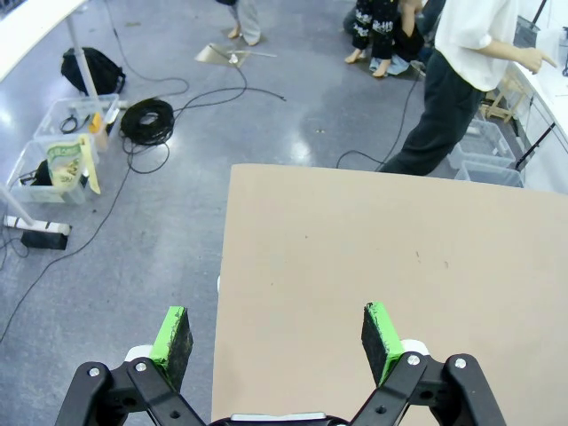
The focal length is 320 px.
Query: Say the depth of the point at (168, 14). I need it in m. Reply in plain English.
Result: The camera is 2.66m from the point at (168, 14).
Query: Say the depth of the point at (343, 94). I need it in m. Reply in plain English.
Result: The camera is 2.08m from the point at (343, 94).
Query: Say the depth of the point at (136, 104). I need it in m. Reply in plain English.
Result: The camera is 1.87m from the point at (136, 104).
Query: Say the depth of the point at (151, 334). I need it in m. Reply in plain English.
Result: The camera is 1.21m from the point at (151, 334).
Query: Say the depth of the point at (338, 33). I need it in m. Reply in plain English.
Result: The camera is 2.57m from the point at (338, 33).
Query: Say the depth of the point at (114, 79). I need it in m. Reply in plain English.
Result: The camera is 1.94m from the point at (114, 79).
